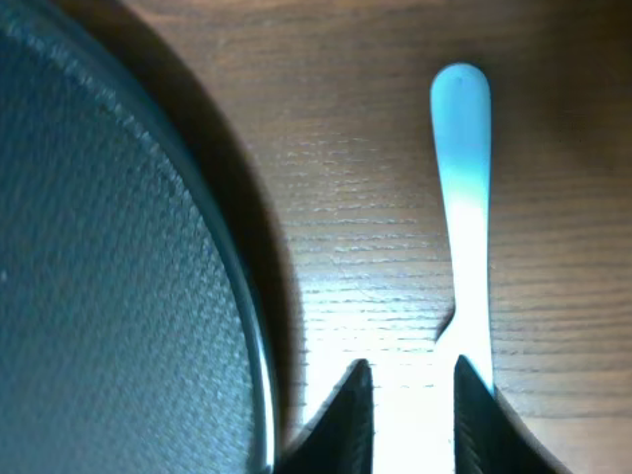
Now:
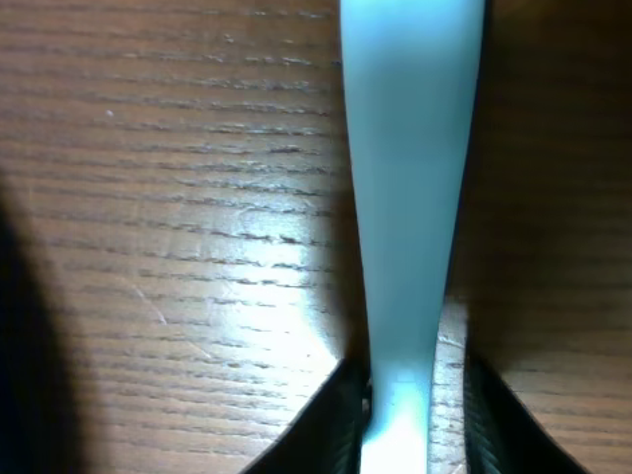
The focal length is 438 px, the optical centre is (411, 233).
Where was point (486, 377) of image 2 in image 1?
on the gripper
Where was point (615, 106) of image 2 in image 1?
[558, 139]
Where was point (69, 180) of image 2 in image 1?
[304, 206]
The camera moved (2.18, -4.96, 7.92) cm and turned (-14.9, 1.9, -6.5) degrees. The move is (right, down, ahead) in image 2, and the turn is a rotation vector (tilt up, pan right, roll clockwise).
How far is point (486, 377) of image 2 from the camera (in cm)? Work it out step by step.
In image 1: it moves with the camera, so can't triangulate
Estimated depth ≈ 8.3 cm
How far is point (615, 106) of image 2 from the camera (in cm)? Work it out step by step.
In image 1: (558, 139)
Lens distortion: small
With the camera's turn undone = (558, 139) rotated by (14.9, -1.9, 6.5) degrees = (572, 31)
Parallax in y = 31 − 106 = -75 px
Pixels from centre = 31 − 233 = -202 px
Depth = (focal length × move down − pixels from centre × move ahead) ÷ parallax = (438 × (-4.96) − (-202) × 7.92) ÷ (-75) = (-2172.48 − (-1599.84)) ÷ (-75) = -572.64 ÷ (-75) = 7.6 cm
